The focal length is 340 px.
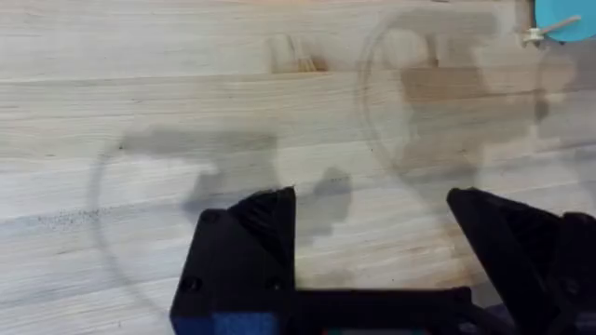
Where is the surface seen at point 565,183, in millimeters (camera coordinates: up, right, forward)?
(-21, 432, 542)

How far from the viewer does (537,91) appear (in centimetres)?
52.1

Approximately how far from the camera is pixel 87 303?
0.370 m

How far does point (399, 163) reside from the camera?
1.518 ft

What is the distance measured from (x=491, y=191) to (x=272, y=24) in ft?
1.285

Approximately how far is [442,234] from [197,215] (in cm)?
33.9

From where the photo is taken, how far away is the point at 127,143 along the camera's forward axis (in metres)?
0.374

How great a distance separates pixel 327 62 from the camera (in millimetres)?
431

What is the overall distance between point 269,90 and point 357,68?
0.396 feet

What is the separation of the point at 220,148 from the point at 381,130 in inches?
8.37

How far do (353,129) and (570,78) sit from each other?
0.382 m

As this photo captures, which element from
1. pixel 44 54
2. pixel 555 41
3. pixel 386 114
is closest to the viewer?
pixel 44 54

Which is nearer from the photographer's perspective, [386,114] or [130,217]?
[130,217]

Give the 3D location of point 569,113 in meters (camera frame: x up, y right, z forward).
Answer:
(0.091, 0.436, 0.538)

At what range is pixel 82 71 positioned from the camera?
1.183ft

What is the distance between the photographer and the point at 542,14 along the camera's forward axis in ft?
1.654

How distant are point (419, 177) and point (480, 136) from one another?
0.382 ft

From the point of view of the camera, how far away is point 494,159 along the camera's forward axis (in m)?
0.504

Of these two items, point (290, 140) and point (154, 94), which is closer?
point (154, 94)

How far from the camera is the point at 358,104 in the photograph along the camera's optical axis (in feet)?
1.458

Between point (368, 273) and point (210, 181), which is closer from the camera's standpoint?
point (210, 181)

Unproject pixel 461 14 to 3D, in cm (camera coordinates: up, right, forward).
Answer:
(22.2, 23.5, 48.0)

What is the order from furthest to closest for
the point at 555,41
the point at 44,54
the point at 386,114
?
the point at 555,41, the point at 386,114, the point at 44,54
